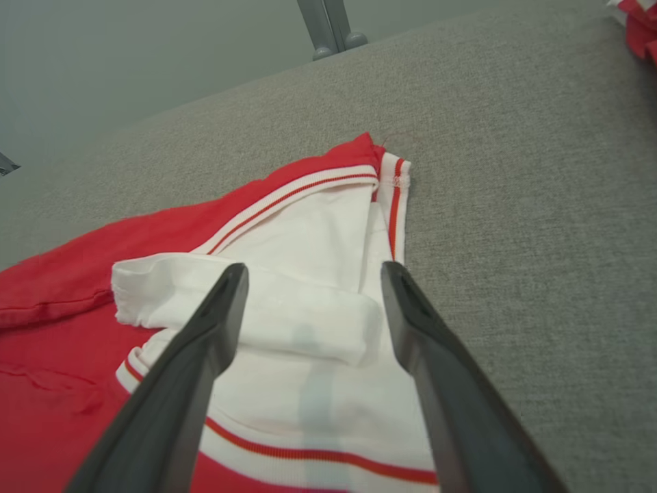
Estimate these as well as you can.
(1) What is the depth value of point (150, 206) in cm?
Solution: 25.7
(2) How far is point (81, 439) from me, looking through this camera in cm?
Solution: 15.5
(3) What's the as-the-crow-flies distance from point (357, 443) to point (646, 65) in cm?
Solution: 23.5
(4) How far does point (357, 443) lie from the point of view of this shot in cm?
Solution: 11.4
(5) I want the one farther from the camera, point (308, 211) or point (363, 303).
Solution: point (308, 211)
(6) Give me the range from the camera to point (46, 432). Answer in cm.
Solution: 16.6
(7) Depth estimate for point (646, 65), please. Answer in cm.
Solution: 18.0
